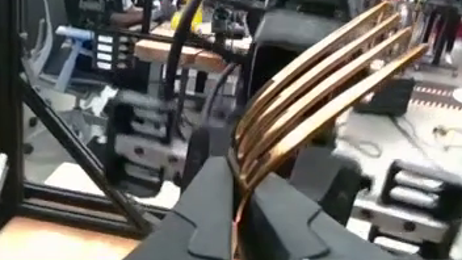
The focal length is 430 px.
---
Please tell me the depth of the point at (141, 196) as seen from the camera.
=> 252 millimeters
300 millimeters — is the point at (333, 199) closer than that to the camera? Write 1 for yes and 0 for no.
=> 1
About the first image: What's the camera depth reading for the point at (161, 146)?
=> 236 millimeters
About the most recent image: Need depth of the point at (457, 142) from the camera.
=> 3881 millimeters
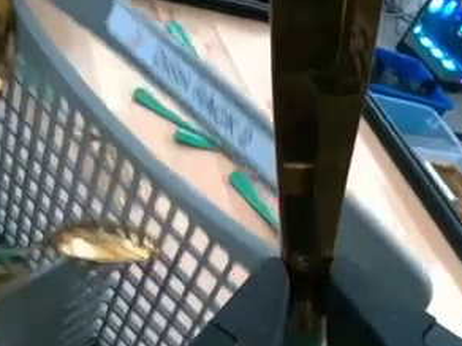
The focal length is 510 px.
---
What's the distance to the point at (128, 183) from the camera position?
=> 225 millimeters
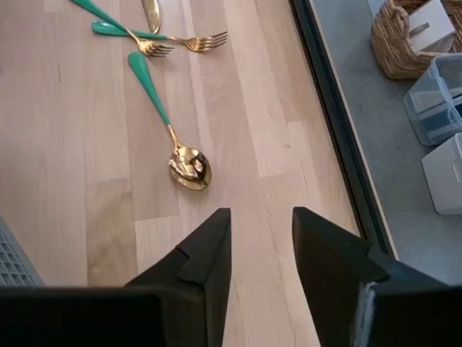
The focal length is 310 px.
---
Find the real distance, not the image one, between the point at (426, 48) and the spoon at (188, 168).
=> 1492 millimeters
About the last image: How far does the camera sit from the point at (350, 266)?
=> 66 millimeters
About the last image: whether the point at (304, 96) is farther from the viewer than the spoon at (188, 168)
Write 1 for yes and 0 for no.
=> 1
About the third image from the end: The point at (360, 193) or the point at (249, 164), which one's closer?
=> the point at (249, 164)
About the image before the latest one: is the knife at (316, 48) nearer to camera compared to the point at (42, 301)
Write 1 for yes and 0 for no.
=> 1
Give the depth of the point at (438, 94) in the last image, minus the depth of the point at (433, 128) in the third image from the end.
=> -2845 millimeters
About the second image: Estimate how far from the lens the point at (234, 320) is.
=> 76 millimeters
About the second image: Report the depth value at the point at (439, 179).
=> 1902 millimeters
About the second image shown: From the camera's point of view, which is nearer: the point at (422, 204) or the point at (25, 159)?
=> the point at (25, 159)
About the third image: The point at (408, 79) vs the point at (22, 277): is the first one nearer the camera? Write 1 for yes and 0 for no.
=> 0
